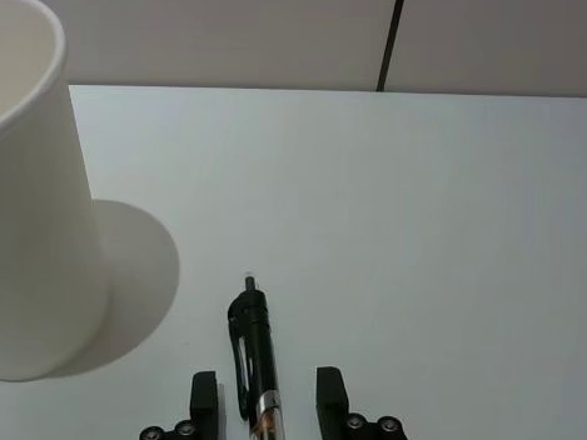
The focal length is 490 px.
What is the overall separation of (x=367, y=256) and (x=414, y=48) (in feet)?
0.430

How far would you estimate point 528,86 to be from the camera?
308mm

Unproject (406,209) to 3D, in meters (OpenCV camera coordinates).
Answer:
(0.055, -0.005, 0.247)

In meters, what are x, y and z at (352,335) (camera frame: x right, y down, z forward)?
(0.024, 0.048, 0.204)

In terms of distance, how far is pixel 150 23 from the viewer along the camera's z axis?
0.886 feet

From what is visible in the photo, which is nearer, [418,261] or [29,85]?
[29,85]

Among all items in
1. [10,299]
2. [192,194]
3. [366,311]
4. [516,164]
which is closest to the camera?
[10,299]

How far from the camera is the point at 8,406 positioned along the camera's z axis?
176mm

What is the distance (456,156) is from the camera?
273 mm

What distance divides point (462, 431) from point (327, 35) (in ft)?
0.686

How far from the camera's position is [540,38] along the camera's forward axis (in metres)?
0.284

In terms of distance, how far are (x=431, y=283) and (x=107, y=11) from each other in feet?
0.717

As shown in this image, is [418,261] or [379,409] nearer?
[379,409]

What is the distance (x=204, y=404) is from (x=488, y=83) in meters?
0.253

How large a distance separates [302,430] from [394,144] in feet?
0.531

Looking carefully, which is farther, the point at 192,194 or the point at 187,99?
the point at 187,99

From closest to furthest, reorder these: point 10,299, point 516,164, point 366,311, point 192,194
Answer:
point 10,299 < point 366,311 < point 192,194 < point 516,164

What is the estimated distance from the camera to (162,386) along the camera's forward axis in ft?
0.601

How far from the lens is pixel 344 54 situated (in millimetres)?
288

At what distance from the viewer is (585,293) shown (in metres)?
0.225

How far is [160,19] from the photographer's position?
0.269 metres

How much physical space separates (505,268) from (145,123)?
202mm

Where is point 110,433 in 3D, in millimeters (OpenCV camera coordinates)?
(-67, 79, 172)
